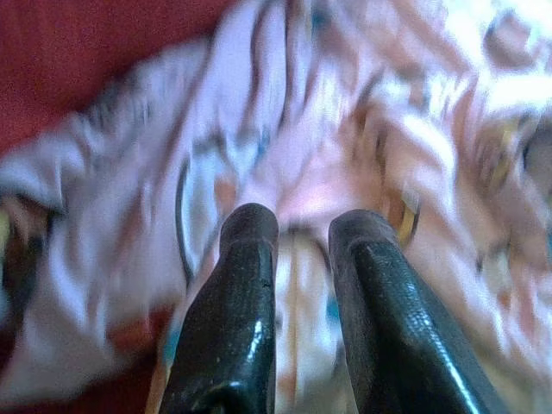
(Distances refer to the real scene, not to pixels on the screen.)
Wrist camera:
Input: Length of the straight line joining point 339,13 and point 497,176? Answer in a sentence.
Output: Going straight from point 339,13 to point 497,176 covers 0.384 m.
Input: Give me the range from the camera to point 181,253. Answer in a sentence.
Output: As far as I can tell, point 181,253 is 0.296 m from the camera.
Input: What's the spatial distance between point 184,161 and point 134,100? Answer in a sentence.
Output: The segment joining point 184,161 and point 134,100 has a length of 0.087 m.
